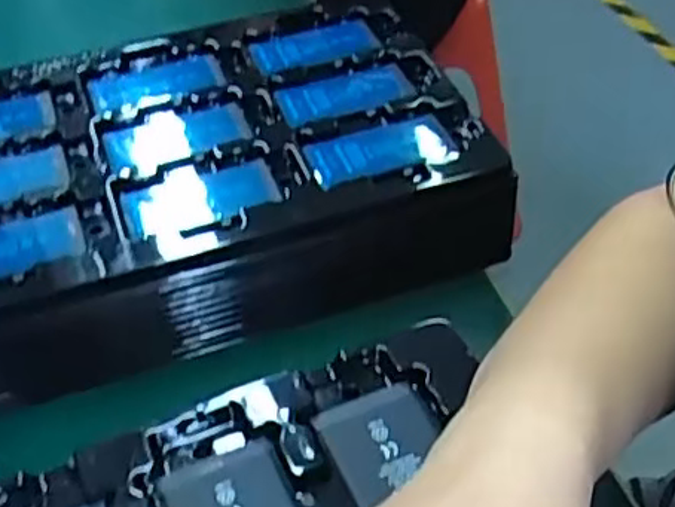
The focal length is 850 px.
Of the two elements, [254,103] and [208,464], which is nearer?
[208,464]

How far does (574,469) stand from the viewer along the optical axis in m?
0.231

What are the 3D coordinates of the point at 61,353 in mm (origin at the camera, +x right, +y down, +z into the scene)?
(-146, 54, 467)

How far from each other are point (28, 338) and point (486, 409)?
29.1cm

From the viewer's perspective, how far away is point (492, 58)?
1239 mm

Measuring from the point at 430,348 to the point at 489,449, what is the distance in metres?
0.120

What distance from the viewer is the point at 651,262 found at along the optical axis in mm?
327

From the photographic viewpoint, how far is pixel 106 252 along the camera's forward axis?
46.4 centimetres

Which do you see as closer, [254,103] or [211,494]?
[211,494]

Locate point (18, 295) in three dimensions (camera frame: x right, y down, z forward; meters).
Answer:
(-0.161, 0.022, 0.450)

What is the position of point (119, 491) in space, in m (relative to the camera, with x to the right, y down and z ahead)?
(-0.079, 0.087, 0.312)

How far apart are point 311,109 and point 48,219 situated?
16.9cm

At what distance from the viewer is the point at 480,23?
47.57 inches

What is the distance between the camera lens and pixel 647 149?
1.790 m

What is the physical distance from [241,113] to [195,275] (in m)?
0.132

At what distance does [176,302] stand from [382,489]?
8.02 inches

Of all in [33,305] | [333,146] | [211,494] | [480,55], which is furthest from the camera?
[480,55]

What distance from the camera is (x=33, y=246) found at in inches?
18.63

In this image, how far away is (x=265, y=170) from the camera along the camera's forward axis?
1.684ft

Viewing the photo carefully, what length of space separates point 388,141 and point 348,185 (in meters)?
0.056

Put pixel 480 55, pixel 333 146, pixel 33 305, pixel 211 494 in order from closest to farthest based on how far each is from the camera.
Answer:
pixel 211 494
pixel 33 305
pixel 333 146
pixel 480 55

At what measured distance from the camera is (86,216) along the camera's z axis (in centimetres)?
49.2

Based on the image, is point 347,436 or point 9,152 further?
point 9,152
